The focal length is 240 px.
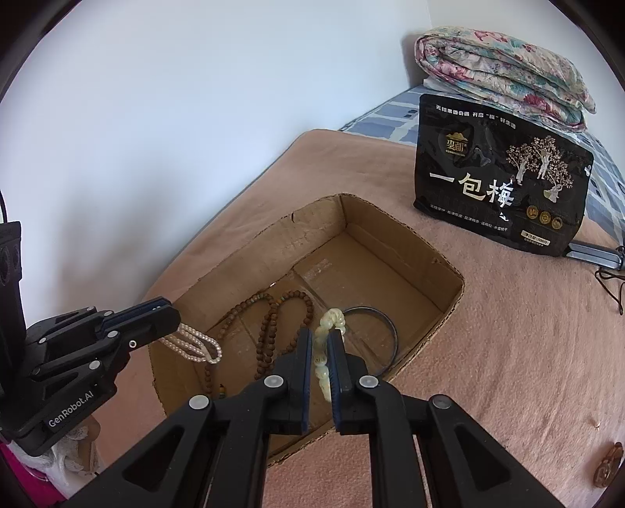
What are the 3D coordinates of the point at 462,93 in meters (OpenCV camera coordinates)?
(0.557, -0.668, 0.586)

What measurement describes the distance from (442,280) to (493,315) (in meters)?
0.083

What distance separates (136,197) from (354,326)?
1.155ft

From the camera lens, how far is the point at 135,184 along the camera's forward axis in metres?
0.268

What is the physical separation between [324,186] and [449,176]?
193 millimetres

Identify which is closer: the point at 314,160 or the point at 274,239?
the point at 274,239

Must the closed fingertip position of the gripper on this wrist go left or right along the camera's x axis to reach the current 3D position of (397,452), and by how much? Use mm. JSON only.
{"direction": "right", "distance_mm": 20}

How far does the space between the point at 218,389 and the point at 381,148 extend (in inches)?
17.65

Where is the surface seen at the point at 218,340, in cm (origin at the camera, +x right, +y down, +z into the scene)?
(-10.6, 7.6, 24.3)

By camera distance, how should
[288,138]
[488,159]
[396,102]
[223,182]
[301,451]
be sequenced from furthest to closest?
[396,102] > [288,138] > [223,182] > [488,159] > [301,451]

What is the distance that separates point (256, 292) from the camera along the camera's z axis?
26.7 cm

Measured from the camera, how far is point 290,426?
6.5 cm

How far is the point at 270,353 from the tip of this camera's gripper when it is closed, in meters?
0.111

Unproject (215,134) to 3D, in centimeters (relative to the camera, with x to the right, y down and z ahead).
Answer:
(-16.6, -22.9, 33.1)

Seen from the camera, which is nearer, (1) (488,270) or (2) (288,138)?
(1) (488,270)

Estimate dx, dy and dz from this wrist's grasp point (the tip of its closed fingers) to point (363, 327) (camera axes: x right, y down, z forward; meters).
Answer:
(0.045, 0.016, 0.090)

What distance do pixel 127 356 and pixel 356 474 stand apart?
0.192 m

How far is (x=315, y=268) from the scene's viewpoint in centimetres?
26.9

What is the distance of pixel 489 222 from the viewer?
0.235m

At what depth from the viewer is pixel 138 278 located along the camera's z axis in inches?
12.92

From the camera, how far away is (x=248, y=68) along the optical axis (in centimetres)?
30.1

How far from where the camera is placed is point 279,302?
25.5 cm

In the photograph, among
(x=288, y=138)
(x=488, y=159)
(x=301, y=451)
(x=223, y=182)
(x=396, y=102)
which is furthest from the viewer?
(x=396, y=102)

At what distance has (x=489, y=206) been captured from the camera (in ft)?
0.732

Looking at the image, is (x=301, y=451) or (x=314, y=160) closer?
(x=301, y=451)

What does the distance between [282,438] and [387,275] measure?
0.191 meters

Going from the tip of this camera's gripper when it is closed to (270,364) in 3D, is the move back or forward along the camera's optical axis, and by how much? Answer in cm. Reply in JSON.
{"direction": "forward", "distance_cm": 8.1}
